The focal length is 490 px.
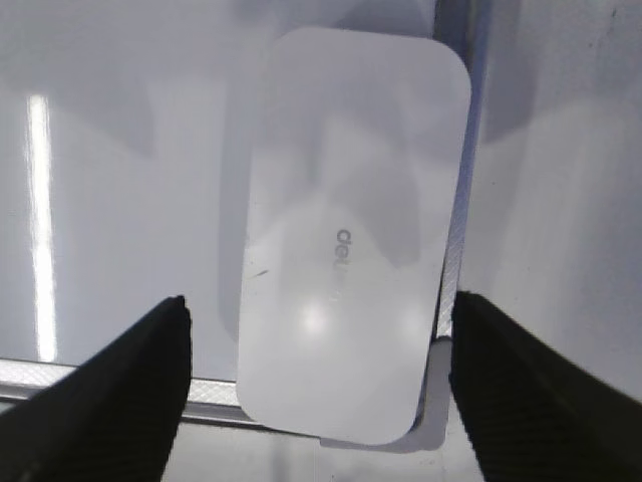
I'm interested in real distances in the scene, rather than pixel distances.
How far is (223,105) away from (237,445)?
146mm

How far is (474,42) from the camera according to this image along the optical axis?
170 millimetres

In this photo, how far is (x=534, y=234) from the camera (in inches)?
7.25

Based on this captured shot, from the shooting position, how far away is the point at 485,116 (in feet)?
0.578

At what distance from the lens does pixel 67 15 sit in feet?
0.588

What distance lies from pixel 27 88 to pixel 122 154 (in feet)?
0.139

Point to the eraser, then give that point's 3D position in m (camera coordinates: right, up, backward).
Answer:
[351, 242], at (0.008, -0.006, -0.146)

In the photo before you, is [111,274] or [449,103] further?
[111,274]

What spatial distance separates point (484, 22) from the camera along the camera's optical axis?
0.169m

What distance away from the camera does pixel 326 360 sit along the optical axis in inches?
6.27

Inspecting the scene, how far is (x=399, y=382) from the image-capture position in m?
0.160

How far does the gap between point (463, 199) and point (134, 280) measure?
5.23 inches

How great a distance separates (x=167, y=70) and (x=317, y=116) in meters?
0.073

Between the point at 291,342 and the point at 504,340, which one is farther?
the point at 291,342

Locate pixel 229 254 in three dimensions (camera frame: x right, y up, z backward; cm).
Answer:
(-3.7, -1.3, -19.3)

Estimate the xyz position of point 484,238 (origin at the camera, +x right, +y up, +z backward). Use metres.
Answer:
(0.061, -0.006, -0.186)

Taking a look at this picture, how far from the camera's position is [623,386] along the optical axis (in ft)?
0.639

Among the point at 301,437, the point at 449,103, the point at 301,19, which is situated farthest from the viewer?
the point at 301,437
